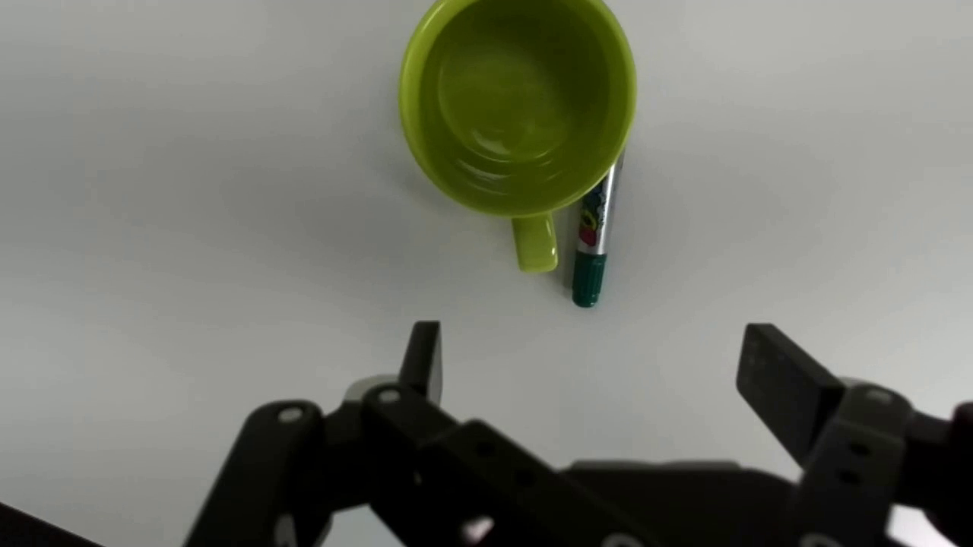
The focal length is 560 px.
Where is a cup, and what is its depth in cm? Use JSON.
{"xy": [509, 105], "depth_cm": 28.2}
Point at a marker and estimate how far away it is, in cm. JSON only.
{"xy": [597, 229], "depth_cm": 29.4}
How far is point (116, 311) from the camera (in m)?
0.34
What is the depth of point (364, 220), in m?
0.32
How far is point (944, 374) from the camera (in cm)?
34.6
